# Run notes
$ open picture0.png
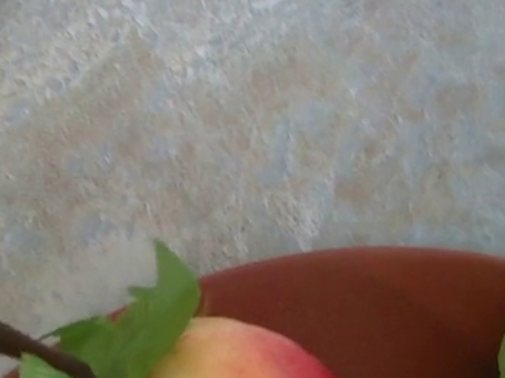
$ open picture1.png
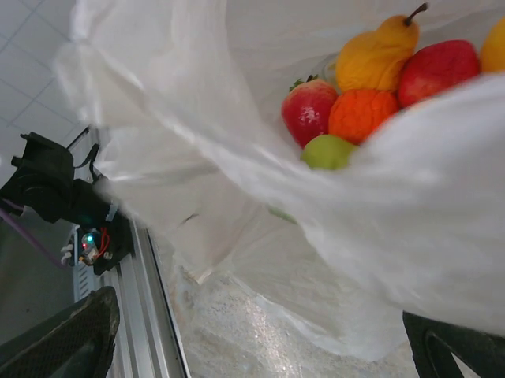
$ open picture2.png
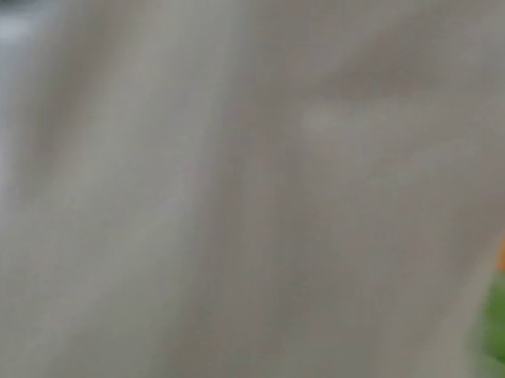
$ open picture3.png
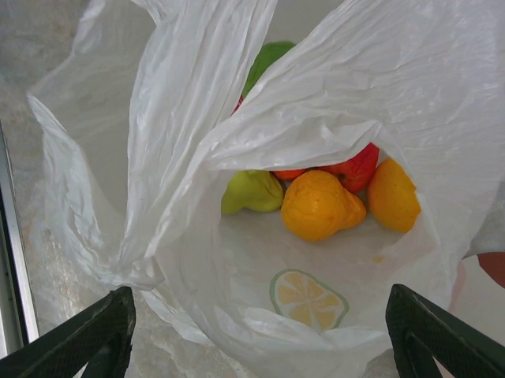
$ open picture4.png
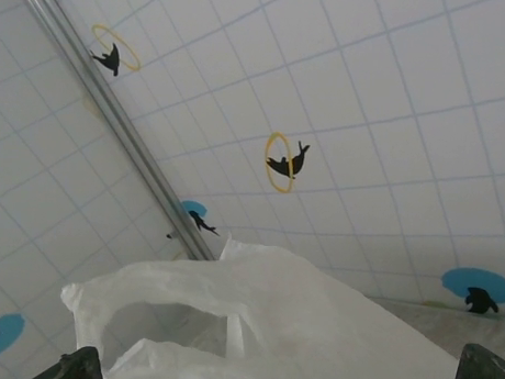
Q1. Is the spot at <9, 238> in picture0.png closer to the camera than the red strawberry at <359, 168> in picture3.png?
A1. yes

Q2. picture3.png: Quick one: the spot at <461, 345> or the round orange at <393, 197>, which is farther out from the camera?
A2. the round orange at <393, 197>

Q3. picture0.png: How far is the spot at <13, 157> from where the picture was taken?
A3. 4.5 in

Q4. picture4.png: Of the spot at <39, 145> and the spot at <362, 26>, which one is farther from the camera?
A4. the spot at <39, 145>

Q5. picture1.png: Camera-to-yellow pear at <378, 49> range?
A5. 9.1 in

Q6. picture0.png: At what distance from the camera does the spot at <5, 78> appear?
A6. 4.7 in

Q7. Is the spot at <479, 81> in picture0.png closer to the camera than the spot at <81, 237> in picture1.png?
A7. yes

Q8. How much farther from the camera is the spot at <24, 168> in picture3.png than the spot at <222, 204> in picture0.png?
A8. 7.3 in

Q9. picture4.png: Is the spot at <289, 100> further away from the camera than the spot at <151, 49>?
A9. no

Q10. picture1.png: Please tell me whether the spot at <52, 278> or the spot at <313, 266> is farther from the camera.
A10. the spot at <52, 278>

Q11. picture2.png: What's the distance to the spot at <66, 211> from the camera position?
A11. 6.1 in

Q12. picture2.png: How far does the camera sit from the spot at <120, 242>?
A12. 6.0 in

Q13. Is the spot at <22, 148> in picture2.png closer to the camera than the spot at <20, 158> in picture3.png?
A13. yes

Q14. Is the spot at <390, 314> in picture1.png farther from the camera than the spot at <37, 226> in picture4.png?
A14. no

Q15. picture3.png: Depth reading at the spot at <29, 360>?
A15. 2.2 in

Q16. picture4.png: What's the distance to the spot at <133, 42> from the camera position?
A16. 27.3 in

